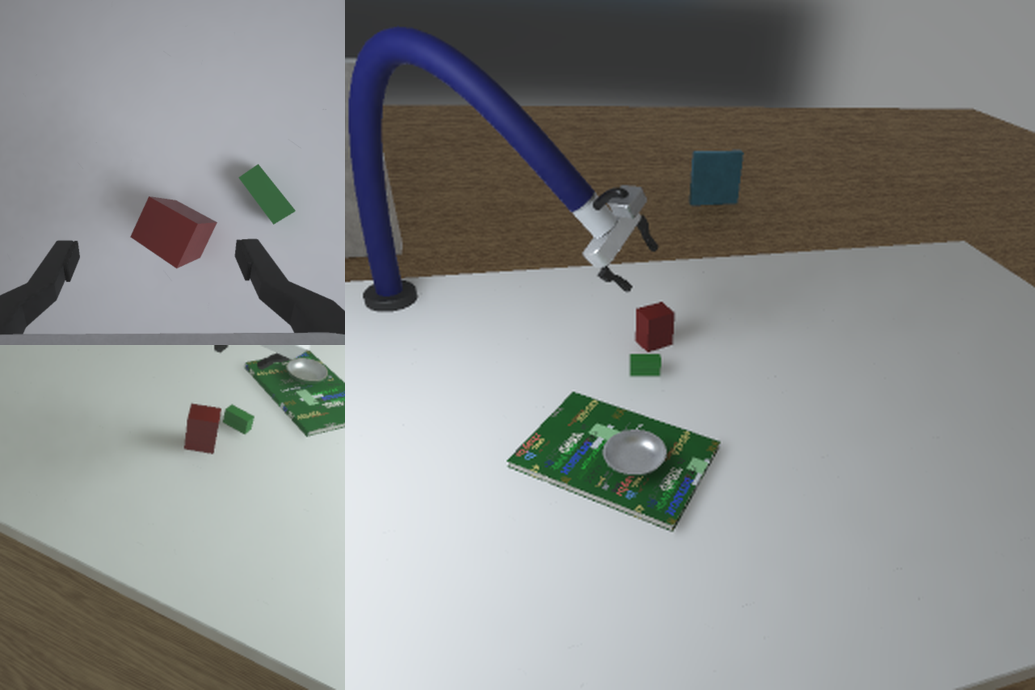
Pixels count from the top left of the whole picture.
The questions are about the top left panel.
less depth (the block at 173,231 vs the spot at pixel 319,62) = block at 173,231
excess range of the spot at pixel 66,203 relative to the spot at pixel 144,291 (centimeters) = 6
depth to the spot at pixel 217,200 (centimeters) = 29
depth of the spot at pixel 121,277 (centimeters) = 32
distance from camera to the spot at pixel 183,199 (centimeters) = 30
